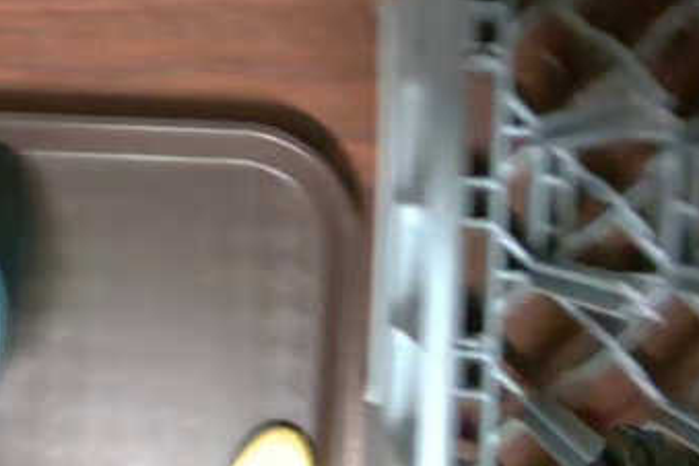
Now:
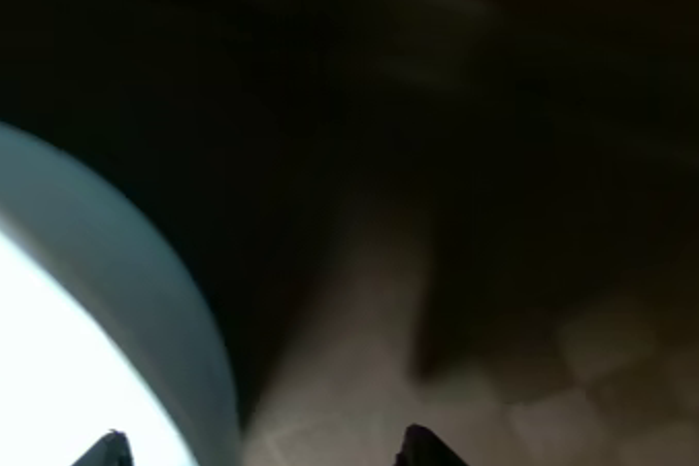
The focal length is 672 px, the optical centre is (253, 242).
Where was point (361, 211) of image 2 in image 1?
[27, 205]
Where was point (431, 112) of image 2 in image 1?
[40, 166]
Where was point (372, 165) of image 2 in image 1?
[26, 189]
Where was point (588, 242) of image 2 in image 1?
[104, 197]
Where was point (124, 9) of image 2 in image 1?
out of view
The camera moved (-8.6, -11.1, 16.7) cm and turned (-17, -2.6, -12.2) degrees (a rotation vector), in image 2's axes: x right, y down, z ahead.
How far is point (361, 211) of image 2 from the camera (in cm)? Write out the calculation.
Match in image 1: (27, 205)
Lens distortion: small
Corrected for the turn = (27, 205) rotated by (17, 2.6, 12.2) degrees = (81, -49)
Shift in x = 81 - 361 = -280 px
Pixels from centre = 81 - 253 = -172 px
Depth = (focal length * move right - pixels from centre * move ahead) / shift = (672 * (-8.6) - (-172) * 16.7) / (-280) = (-5779.2 - (-2872.4)) / (-280) = -2906.8 / (-280) = 10.4 cm
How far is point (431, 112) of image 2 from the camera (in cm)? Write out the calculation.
Match in image 1: (40, 166)
Lens distortion: small
Corrected for the turn = (40, 166) rotated by (17, 2.6, 12.2) degrees = (100, -91)
Shift in x = 100 - 431 = -331 px
Pixels from centre = 100 - 253 = -153 px
Depth = (focal length * move right - pixels from centre * move ahead) / shift = (672 * (-8.6) - (-153) * 16.7) / (-331) = (-5779.2 - (-2555.1)) / (-331) = -3224.1 / (-331) = 9.7 cm
